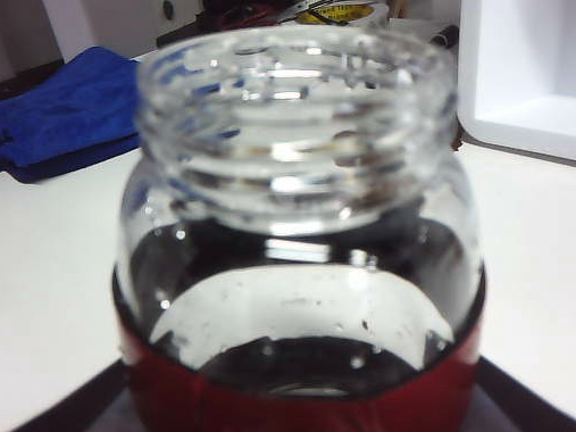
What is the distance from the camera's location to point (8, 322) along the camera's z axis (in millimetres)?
242

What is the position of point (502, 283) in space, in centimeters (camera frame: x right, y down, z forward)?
(9.2, 2.9, 22.1)

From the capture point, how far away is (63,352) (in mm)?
221

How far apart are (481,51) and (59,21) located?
7.096ft

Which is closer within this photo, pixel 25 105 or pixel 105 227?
pixel 105 227

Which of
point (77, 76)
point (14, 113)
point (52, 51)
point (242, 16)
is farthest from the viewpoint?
point (52, 51)

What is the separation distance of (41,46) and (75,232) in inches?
161.79

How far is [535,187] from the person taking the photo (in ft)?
0.91

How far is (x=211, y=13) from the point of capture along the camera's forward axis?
0.61 m

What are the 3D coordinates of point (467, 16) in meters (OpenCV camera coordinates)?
(0.098, -0.109, 0.282)

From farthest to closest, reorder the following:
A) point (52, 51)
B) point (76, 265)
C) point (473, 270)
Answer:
point (52, 51) > point (76, 265) > point (473, 270)

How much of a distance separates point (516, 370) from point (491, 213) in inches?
3.87

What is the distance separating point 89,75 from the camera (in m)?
0.50

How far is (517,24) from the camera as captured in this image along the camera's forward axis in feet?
0.95

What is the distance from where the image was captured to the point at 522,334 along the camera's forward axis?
19.8 centimetres

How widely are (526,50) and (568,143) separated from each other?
61mm

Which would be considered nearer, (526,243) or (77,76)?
(526,243)

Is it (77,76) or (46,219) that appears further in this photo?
(77,76)

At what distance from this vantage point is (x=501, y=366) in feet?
0.61

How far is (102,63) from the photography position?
0.52 metres

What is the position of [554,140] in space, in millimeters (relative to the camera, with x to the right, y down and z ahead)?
(148, -42, 287)

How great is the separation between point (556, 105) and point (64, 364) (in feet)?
0.98
